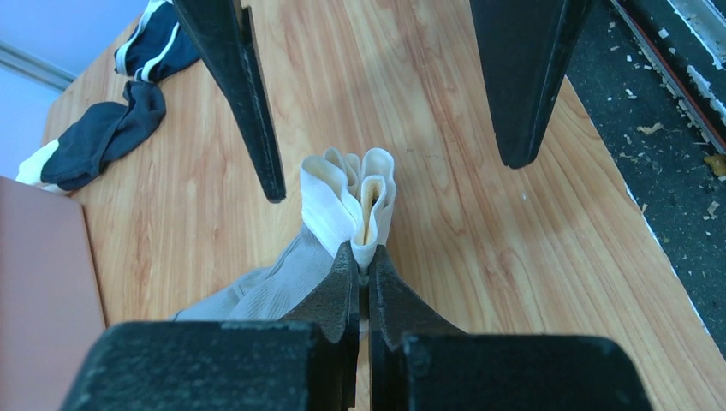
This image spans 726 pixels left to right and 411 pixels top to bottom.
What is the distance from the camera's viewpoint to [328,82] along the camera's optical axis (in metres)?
0.273

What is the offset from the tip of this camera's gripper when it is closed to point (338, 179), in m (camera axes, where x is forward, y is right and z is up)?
(0.002, -0.011, 0.030)

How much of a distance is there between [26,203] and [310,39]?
342mm

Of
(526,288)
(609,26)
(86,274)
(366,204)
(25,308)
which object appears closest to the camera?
(366,204)

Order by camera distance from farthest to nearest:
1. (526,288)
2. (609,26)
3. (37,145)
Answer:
(37,145) > (609,26) > (526,288)

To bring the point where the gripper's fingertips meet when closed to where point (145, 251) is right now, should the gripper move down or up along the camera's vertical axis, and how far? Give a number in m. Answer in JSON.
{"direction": "down", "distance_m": 0.022}

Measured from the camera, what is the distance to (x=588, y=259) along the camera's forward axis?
0.154 meters

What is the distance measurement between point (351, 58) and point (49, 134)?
2.045ft

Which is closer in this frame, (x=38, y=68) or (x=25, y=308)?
(x=25, y=308)

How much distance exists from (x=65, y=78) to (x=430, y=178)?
76.4cm

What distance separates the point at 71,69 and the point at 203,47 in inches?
30.65

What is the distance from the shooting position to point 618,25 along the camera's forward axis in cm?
19.4

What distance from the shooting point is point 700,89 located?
15.1 centimetres

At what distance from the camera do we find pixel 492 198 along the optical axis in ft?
0.602

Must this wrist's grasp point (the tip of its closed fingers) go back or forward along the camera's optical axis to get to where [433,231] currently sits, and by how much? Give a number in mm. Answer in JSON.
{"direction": "forward", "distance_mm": 46}

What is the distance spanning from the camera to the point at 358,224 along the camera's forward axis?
0.455 ft

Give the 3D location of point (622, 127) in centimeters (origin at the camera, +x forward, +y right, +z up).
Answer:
(18.0, 12.4, 4.0)

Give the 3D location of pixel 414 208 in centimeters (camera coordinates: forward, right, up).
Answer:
(20.5, 2.5, 0.0)

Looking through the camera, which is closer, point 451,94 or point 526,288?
point 526,288

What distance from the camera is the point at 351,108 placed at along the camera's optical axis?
0.253m

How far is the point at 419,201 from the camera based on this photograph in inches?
8.06

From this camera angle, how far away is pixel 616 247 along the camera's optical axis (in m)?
0.150

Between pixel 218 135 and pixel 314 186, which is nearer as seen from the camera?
pixel 314 186

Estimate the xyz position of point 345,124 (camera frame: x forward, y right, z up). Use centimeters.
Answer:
(25.2, -1.6, 5.7)

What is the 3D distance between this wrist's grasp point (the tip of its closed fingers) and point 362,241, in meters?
0.014

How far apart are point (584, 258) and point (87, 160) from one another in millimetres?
504

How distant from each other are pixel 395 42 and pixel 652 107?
0.500 feet
